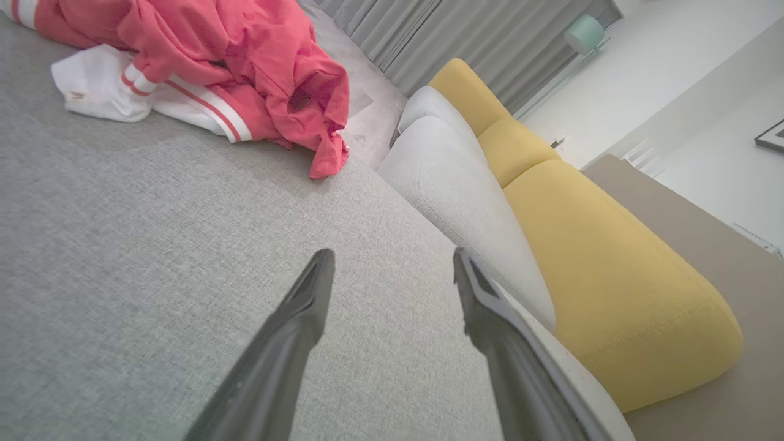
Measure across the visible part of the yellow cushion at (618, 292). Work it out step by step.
Physical size ≈ 112.3 cm
Edge pixels: (517, 178), (699, 385)
Apparent size = √((699 − 517)² + (385 − 178)²) = 276 px
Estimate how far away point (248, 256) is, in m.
0.187
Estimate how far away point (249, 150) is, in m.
0.249
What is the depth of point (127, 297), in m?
0.133
